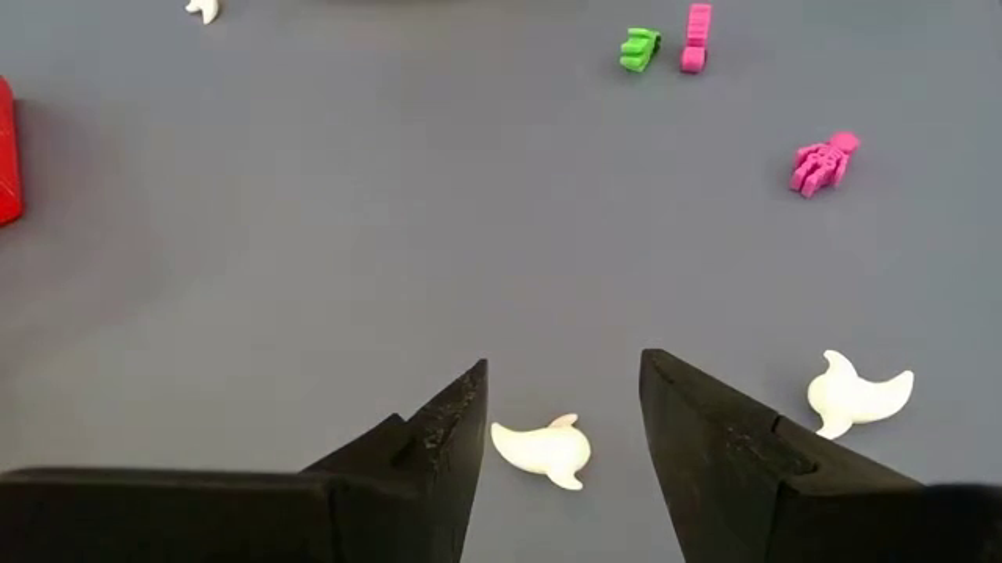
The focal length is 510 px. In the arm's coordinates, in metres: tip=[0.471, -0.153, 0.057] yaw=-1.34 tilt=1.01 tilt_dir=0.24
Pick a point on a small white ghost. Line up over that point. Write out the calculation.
Small white ghost: at (545, 448)
Where the gripper would land: (545, 454)
Gap right in the image ~ -0.001 m
Gap up in the image ~ 0.002 m
Image right, in the arm's axes = (cos(yaw), sin(yaw)) = (cos(-1.34), sin(-1.34)) = (0.229, -0.973)
Image up, in the arm's axes = (-sin(yaw), cos(yaw)) = (0.973, 0.229)
Move = gap right * image right + gap up * image up = -0.001 * (0.229, -0.973) + 0.002 * (0.973, 0.229) = (0.002, 0.001) m
Target = tip + move = (0.471, -0.153) + (0.002, 0.001) = (0.473, -0.152) m
Distance to move = sqrt(0.002**2 + 0.001**2) = 0.002 m
Lined up already (within 0.02 m)? 0.002 < 0.02, so yes
